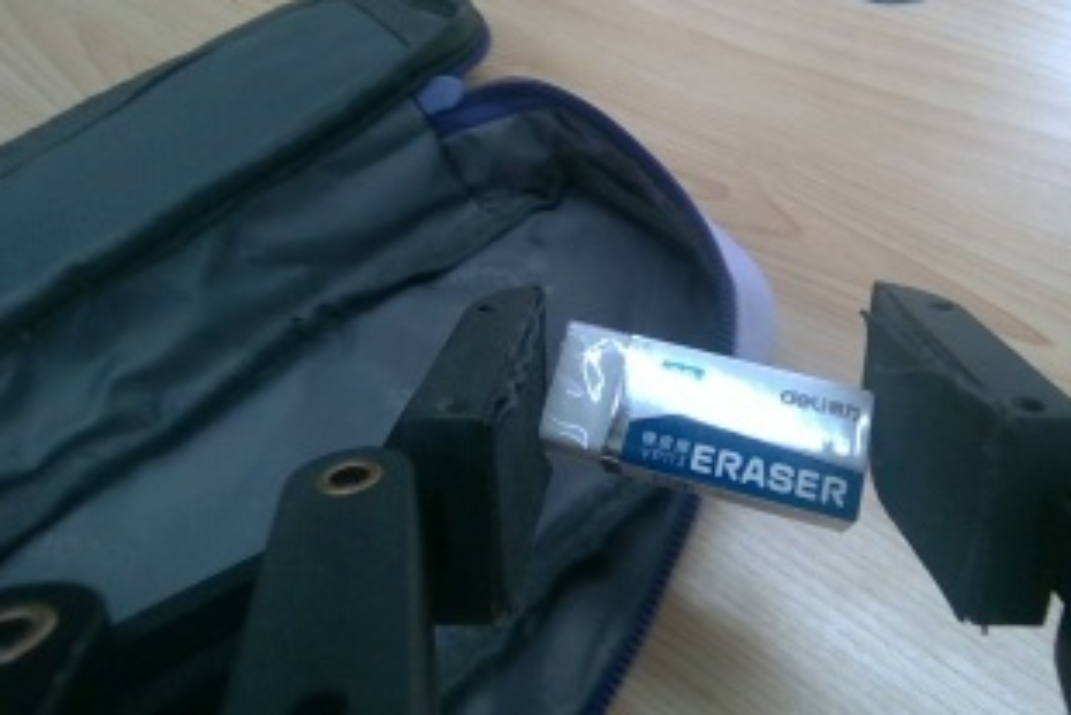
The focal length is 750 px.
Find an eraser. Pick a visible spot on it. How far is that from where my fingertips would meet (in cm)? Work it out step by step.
Where the fingertips would meet: at (700, 343), depth ≈ 11.2 cm
Eraser: at (706, 423), depth ≈ 8.4 cm
Ahead = object depth − fingertip depth = 8.4 − 11.2 = -2.8 cm
Right of the fingertips ≈ -0.2 cm
Down from the fingertips ≈ 0.7 cm
Distance = √(ahead² + right² + down²) = √((-2.8)² + (-0.2)² + 0.7²) = 2.9 cm
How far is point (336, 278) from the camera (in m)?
0.21
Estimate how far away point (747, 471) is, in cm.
8.1
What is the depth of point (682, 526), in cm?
13.8
